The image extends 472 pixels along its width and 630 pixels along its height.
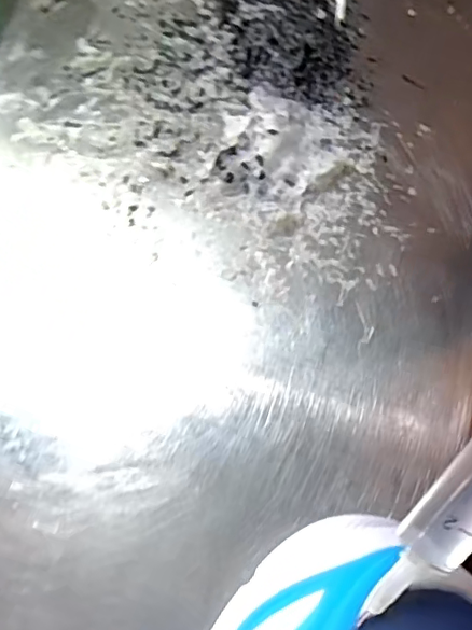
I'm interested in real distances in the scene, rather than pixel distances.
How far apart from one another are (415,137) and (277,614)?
209 mm

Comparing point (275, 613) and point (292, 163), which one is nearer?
point (275, 613)

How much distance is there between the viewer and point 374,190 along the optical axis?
0.263 meters

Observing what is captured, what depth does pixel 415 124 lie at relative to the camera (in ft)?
0.892

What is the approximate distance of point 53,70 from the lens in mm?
287

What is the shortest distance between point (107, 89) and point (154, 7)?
50 mm

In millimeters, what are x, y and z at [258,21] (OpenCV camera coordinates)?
(13, -131, 283)

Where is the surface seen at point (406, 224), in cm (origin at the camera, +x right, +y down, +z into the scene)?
(7.5, -3.9, 25.7)

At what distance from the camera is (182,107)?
0.913 ft

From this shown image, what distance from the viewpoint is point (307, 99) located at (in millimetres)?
277

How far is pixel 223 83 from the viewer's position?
11.10 inches

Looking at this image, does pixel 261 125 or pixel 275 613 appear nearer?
pixel 275 613

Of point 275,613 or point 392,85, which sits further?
point 392,85

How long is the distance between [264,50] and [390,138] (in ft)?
0.225

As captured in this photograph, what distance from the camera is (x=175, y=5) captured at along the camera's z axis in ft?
0.973

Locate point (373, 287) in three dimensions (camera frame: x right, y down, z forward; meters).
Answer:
(0.063, -0.012, 0.265)

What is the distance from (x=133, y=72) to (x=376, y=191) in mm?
121

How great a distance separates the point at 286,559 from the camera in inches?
6.86

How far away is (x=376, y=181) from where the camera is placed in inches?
10.38

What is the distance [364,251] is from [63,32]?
167mm

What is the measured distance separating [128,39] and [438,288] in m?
0.179
